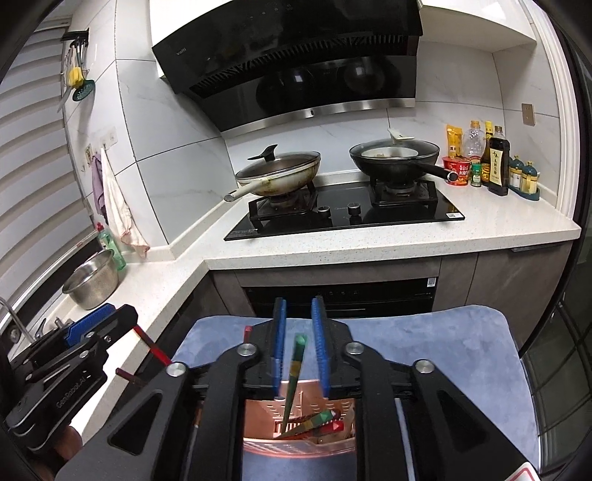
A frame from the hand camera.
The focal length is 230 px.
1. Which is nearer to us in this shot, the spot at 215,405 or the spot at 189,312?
spot at 215,405
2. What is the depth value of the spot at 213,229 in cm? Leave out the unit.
85.9
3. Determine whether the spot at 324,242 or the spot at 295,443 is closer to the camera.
spot at 295,443
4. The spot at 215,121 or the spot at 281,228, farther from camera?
spot at 215,121
